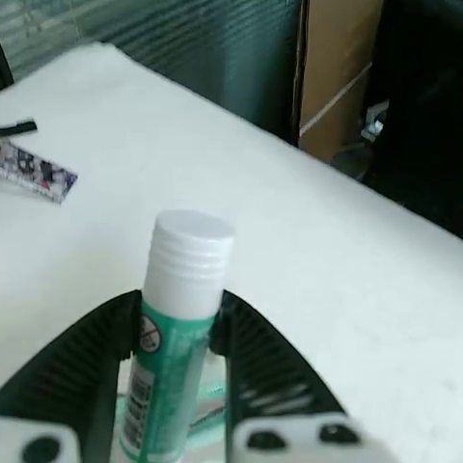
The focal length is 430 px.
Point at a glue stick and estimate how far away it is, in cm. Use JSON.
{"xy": [192, 241], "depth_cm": 11.8}
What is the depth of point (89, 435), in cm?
8.2
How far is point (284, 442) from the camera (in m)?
0.08
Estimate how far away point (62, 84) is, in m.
0.68
